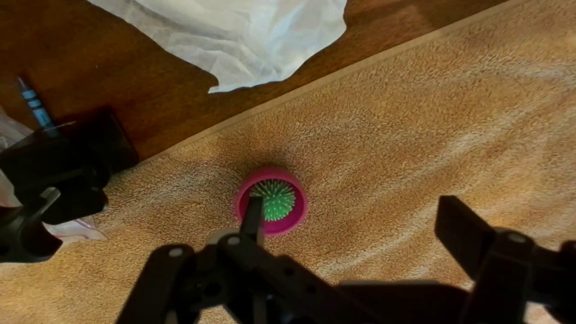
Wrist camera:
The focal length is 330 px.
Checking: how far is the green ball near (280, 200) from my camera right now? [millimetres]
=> Roughly 267 mm.
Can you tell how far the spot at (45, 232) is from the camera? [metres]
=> It's about 0.176 m away.
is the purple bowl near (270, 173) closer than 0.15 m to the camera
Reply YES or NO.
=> NO
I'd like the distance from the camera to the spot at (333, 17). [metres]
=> Maybe 0.207 m.
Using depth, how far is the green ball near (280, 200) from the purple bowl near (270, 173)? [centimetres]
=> That's roughly 2.5 cm.
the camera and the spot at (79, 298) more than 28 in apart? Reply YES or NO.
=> NO
